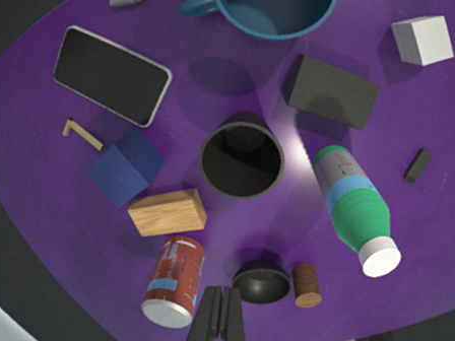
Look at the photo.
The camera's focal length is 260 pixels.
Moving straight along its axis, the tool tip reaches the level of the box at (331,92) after 17.9 cm.
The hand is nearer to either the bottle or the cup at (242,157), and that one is the bottle.
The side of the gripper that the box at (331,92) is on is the right.
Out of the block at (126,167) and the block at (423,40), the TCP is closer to the block at (126,167).
